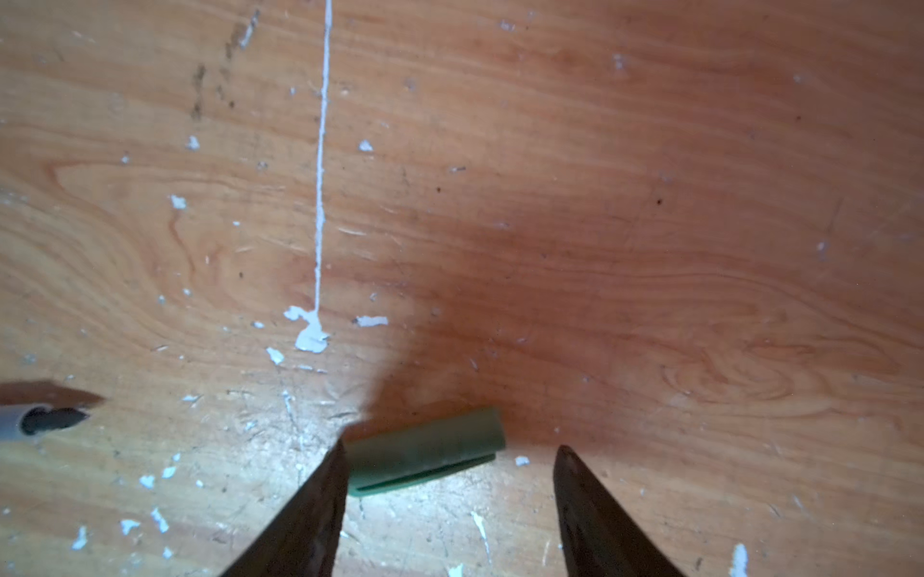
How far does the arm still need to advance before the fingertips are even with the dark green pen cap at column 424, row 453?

0.007 metres

